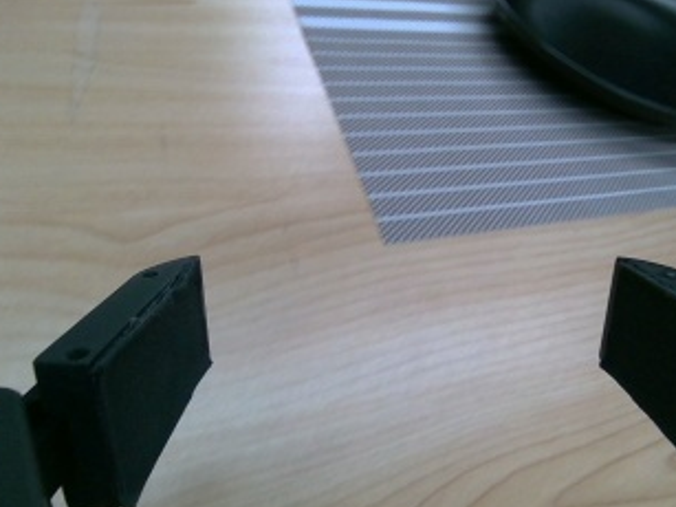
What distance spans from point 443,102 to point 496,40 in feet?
0.28

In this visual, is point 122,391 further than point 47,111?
No

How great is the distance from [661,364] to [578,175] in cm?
19.1

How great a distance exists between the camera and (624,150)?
261 mm

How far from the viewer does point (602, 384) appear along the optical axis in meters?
0.17

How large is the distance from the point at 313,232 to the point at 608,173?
0.550 feet

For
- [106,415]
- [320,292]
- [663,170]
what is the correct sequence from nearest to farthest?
1. [106,415]
2. [320,292]
3. [663,170]

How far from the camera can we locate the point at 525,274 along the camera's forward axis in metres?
0.20

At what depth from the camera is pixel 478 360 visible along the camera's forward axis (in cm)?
17.2

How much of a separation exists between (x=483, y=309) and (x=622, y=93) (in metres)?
0.15

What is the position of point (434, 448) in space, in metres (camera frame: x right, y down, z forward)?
(0.031, 0.063, 0.152)

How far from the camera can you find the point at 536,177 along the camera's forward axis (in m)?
0.23

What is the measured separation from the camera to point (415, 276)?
0.616 ft

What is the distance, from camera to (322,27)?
0.899 feet

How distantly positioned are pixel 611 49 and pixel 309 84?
0.22 m

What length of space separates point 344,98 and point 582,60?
0.559ft

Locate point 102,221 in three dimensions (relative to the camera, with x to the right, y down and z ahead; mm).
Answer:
(-85, -12, 178)

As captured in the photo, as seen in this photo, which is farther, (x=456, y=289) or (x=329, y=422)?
(x=456, y=289)

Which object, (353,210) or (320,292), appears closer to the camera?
(320,292)

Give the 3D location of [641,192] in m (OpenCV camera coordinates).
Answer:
(0.161, -0.032, 0.243)

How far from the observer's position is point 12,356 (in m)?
0.15

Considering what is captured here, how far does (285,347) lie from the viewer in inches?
6.40

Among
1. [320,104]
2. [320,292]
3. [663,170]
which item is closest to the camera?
[320,292]
